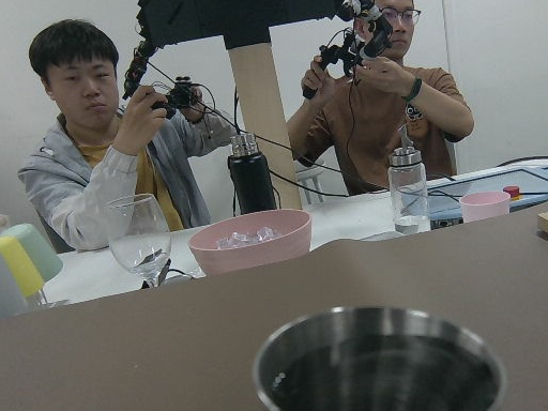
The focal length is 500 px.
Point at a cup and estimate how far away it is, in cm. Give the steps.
Position in the image: (480, 206)
Edges: (462, 209), (510, 199)
Size in the image = sqrt((510 - 462)^2 + (209 - 199)^2) = 49 px
Physical size: about 7.2 cm
Distance from the camera = focal length * physical size / size in the image = 500 * 7.2 / 49 = 73.5 cm
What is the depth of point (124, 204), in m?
0.624
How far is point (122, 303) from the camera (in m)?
0.546
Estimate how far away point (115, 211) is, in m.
0.620
